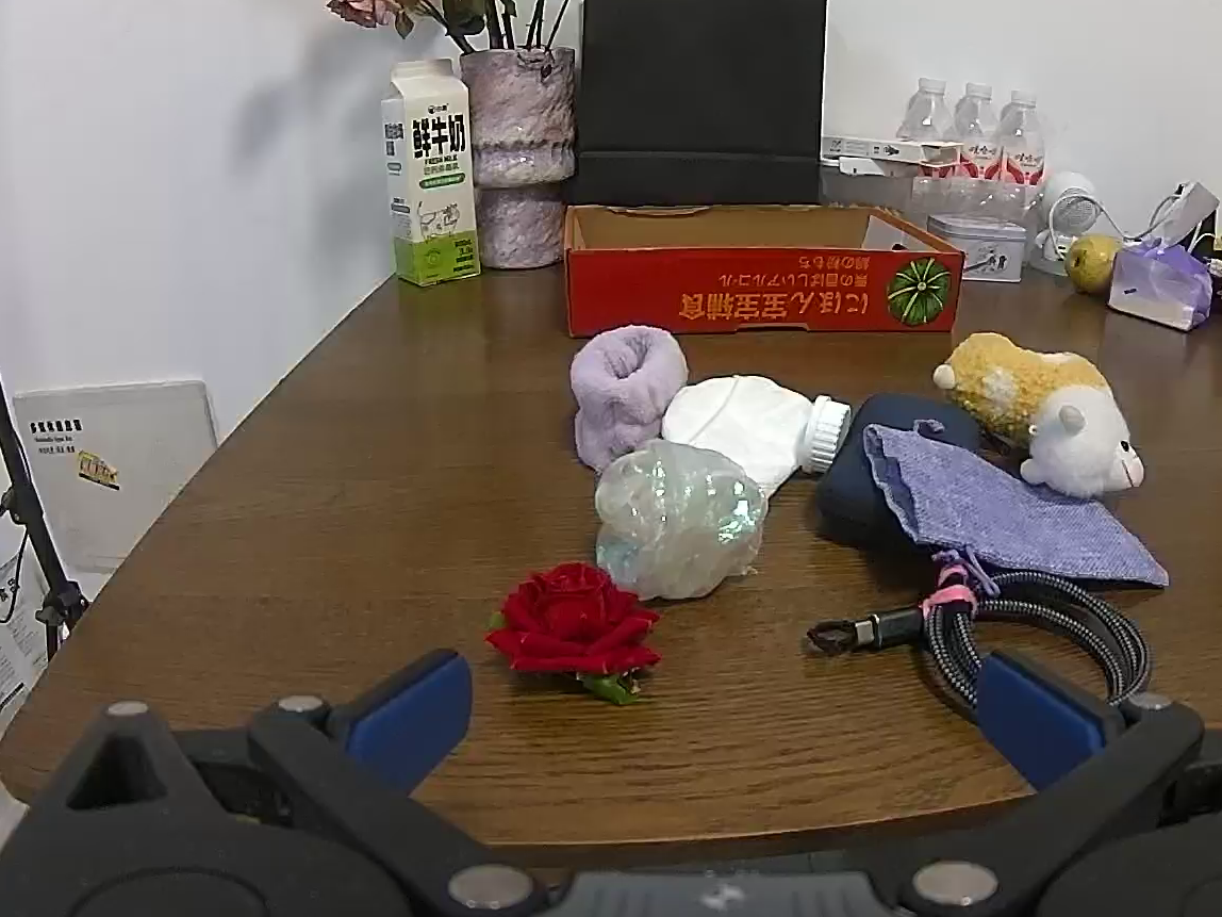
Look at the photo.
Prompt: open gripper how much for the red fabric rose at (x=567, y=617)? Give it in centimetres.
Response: 5.2 cm

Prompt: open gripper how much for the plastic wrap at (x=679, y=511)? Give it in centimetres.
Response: 6.4 cm

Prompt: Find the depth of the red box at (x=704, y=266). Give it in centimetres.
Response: 60.0 cm

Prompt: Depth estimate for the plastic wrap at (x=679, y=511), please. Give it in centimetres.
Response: 29.8 cm

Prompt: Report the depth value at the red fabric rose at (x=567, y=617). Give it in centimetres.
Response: 26.2 cm

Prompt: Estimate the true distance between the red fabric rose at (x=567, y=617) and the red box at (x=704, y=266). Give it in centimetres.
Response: 39.5 cm

